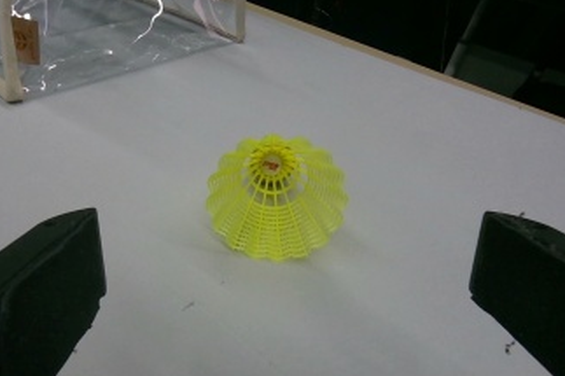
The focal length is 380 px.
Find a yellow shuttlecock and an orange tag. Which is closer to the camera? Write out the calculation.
Yellow shuttlecock: pixel (277, 201), depth: about 21.8 cm
Orange tag: pixel (25, 27), depth: about 26.8 cm
Compare the depths: 21.8 < 26.8
Answer: yellow shuttlecock
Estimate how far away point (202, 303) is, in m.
0.168
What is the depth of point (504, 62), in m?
1.391
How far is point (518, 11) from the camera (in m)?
1.299
